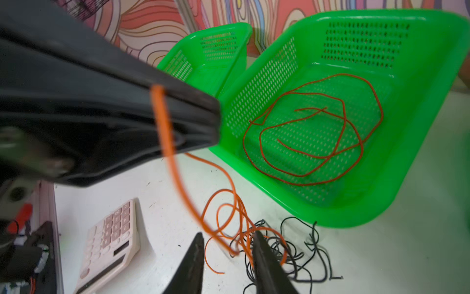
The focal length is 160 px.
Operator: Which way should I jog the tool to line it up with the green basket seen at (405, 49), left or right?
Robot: right
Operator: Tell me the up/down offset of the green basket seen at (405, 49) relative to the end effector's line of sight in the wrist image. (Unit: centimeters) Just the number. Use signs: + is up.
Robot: 10.1
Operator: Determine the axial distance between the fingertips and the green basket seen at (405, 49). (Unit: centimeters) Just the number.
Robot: 27.5
